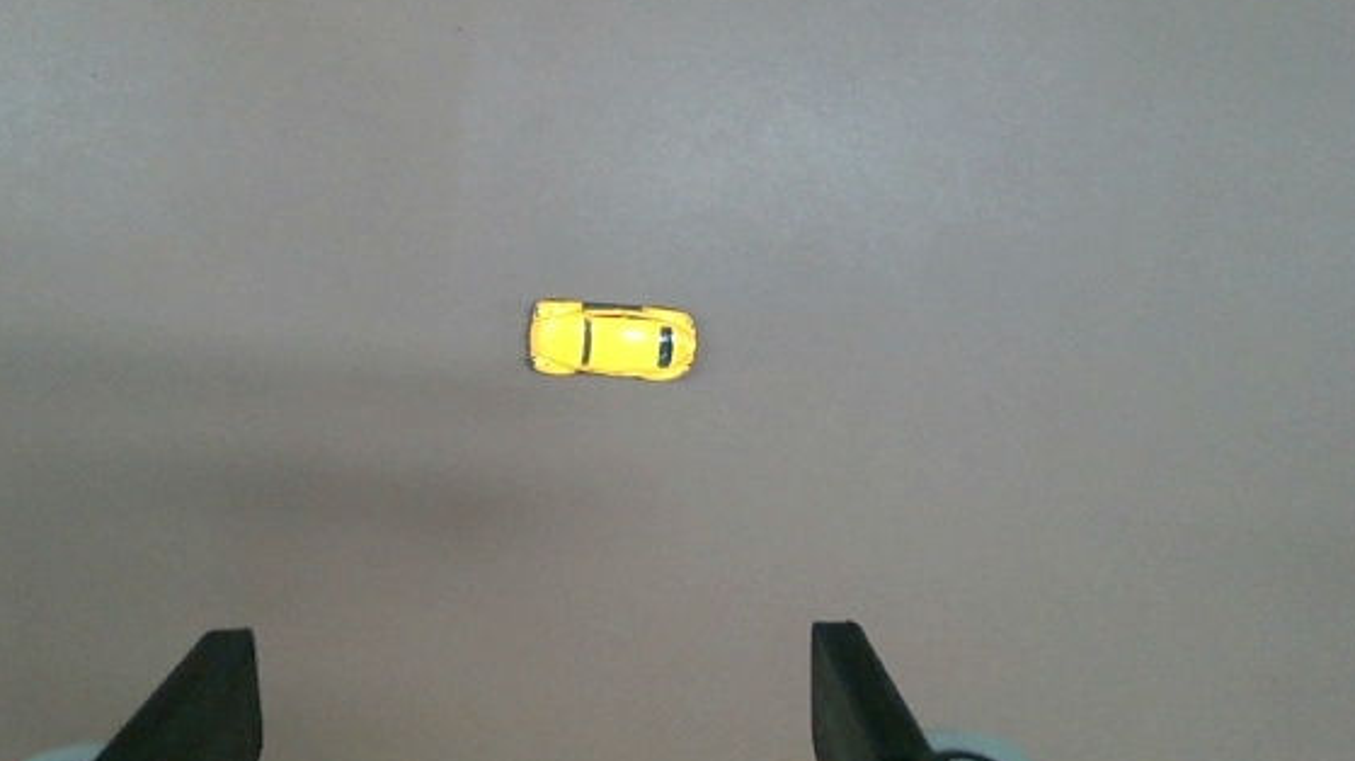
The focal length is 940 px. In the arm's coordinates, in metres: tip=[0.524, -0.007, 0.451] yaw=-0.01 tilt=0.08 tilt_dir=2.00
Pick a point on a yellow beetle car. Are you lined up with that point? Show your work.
Yellow beetle car: pixel (575, 335)
Where the gripper would land: (598, 362)
Error right in the picture ≈ -0.014 m
Error up in the picture ≈ 0.016 m
Picture right, in the arm's axes = (cos(yaw), sin(yaw)) = (cos(-0.01), sin(-0.01)) = (1.000, -0.010)
Picture up, in the arm's axes = (-sin(yaw), cos(yaw)) = (0.010, 1.000)
Move = error right × picture right + error up × picture up = -0.014 × (1.000, -0.010) + 0.016 × (0.010, 1.000) = (-0.014, 0.016) m
Goal = tip + move = (0.524, -0.007) + (-0.014, 0.016) = (0.510, 0.009) m
Length of the move = √((-0.014)² + 0.016²) = 0.021 m
Lined up (within 0.02 m)? 0.021 ≥ 0.02, so no
